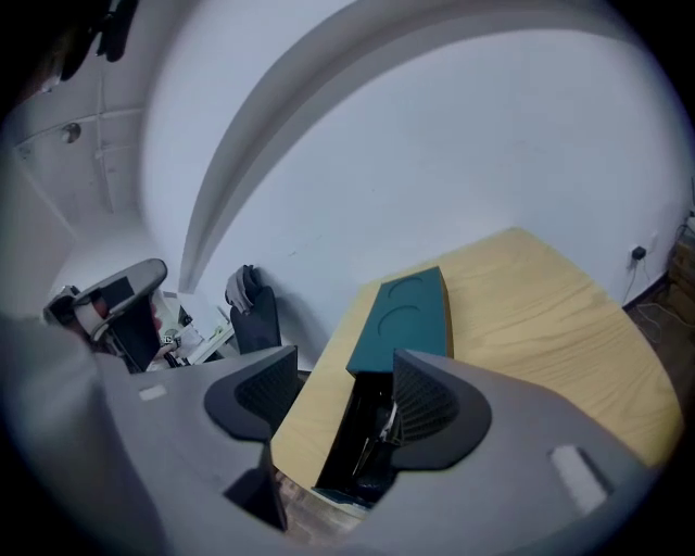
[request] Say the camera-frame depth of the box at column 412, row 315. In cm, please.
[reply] 27
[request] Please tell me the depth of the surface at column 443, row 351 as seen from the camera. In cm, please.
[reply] 18
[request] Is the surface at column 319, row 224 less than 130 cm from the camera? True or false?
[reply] true
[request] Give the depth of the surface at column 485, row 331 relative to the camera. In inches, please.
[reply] 8
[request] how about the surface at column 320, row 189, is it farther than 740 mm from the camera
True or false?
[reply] false
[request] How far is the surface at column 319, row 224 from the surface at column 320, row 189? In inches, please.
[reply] 5
